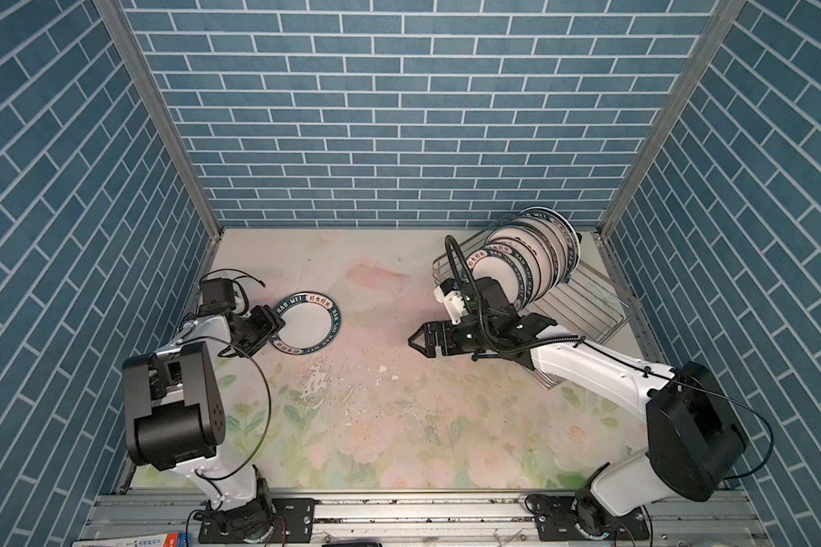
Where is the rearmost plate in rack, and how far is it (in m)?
(544, 208), 1.006 m
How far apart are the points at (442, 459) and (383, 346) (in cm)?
28.3
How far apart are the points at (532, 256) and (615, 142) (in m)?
0.400
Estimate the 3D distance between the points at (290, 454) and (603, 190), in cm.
106.1
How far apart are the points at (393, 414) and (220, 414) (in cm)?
44.5
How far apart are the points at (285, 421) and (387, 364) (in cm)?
25.2
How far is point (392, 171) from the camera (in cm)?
111.3
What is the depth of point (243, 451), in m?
0.835
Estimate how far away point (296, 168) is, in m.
1.106
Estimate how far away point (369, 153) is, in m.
1.068
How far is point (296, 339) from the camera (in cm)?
97.3
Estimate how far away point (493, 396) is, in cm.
90.9
